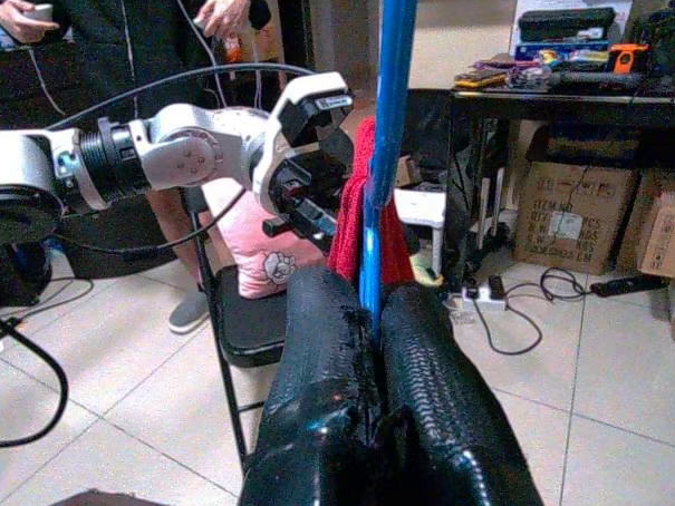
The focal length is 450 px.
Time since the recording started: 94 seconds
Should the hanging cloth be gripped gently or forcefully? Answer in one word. Gently
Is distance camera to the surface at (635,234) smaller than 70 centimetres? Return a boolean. false
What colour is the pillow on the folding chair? The pillow is pink.
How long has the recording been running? 94 seconds
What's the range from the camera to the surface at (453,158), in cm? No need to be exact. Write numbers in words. one hundred thirty-three centimetres
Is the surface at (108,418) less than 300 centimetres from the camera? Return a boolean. true
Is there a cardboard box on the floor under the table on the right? Yes, there is a cardboard box under the table.
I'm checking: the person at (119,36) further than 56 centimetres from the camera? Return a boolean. true
